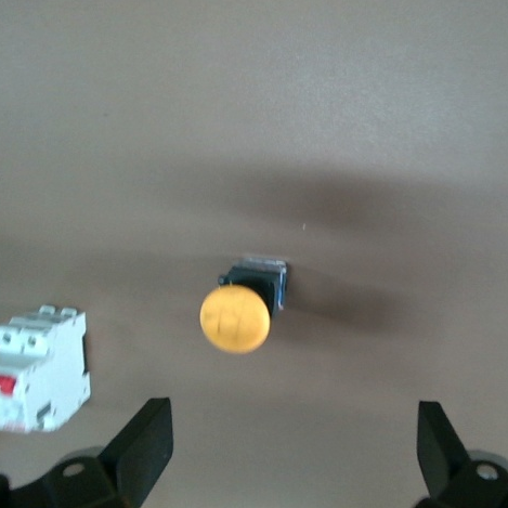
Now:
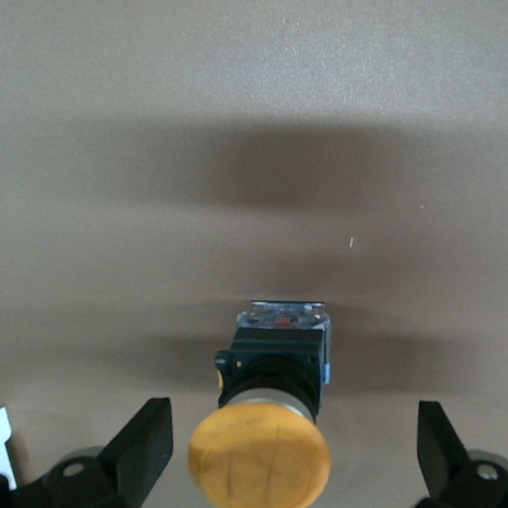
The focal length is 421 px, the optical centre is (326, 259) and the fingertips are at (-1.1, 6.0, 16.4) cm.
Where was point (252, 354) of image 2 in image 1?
[238, 278]
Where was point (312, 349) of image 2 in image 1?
[272, 279]
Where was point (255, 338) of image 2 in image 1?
[241, 271]
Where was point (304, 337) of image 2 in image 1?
[269, 273]
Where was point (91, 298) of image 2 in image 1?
[148, 248]
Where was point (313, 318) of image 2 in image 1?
[277, 267]
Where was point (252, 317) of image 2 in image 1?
[242, 263]
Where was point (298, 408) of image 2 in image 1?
[256, 294]
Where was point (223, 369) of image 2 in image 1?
[222, 285]
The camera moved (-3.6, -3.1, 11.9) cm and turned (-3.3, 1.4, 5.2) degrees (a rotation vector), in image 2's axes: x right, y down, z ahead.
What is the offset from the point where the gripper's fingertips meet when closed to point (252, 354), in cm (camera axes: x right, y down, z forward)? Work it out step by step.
Match in image 1: (238, 278)
Lens distortion: small
With the camera's turn undone = (238, 278) rotated by (3.3, -1.4, -5.2) degrees = (228, 262)
Disparity in y = 262 - 354 = -92 px
Pixels from centre = 262 - 259 = 3 px
Depth = (focal length * move down - pixels from centre * move ahead) / disparity = (421 * (-3.1) - 3 * 11.9) / (-92) = (-1305.1 - 35.7) / (-92) = -1340.8 / (-92) = 14.6 cm
Right of the camera = (x - centre x) * depth / focal length = (252 - 326) * 14.6 / 421 = -2.6 cm
Down from the camera = (y - centre y) * depth / focal length = (354 - 259) * 14.6 / 421 = 3.3 cm
From the fingertips = (right, down, depth) - fingertips = (-2.6, 3.3, 14.6) - (-1.1, 6.0, 16.4) = (-1.5, -2.7, -1.8) cm
If I closed now, would that point be between the fingertips? no
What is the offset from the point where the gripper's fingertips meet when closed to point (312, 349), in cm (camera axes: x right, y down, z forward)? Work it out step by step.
Match in image 1: (272, 279)
Lens distortion: small
With the camera's turn undone = (272, 279) rotated by (3.3, -1.4, -5.2) degrees = (263, 260)
Disparity in y = 260 - 349 = -89 px
Pixels from centre = 260 - 259 = 1 px
Depth = (focal length * move down - pixels from centre * move ahead) / disparity = (421 * (-3.1) - 1 * 11.9) / (-89) = (-1305.1 - 11.9) / (-89) = -1317 / (-89) = 14.8 cm
Right of the camera = (x - centre x) * depth / focal length = (312 - 326) * 14.8 / 421 = -0.5 cm
Down from the camera = (y - centre y) * depth / focal length = (349 - 259) * 14.8 / 421 = 3.2 cm
From the fingertips = (right, down, depth) - fingertips = (-0.5, 3.2, 14.8) - (-1.1, 6.0, 16.4) = (0.6, -2.8, -1.6) cm
If I closed now, would that point be between the fingertips? no
